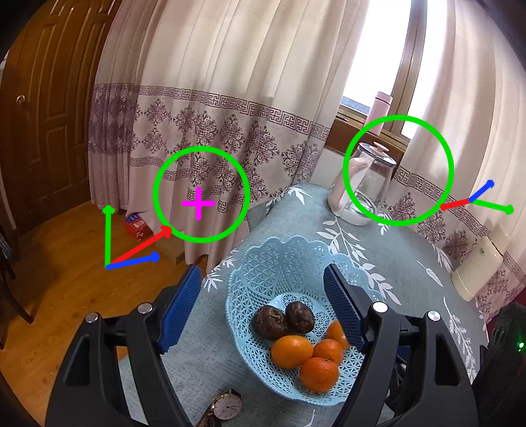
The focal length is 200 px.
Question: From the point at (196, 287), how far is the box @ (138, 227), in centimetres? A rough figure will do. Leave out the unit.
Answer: 125

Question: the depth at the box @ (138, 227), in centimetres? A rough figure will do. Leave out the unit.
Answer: 111

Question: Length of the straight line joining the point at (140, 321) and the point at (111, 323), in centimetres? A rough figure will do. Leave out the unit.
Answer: 2

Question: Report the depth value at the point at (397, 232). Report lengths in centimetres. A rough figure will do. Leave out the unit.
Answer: 51

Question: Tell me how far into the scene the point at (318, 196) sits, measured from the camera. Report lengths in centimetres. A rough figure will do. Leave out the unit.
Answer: 55

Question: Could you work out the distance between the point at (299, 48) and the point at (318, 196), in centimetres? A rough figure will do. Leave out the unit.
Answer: 50

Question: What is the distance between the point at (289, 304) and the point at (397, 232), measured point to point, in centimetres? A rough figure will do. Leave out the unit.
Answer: 48

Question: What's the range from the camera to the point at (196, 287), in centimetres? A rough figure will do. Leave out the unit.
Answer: 11

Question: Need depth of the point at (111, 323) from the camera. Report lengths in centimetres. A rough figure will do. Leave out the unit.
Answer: 6

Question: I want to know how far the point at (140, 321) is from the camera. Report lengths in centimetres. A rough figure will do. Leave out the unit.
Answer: 6

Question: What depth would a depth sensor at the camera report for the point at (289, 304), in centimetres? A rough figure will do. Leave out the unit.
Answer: 22

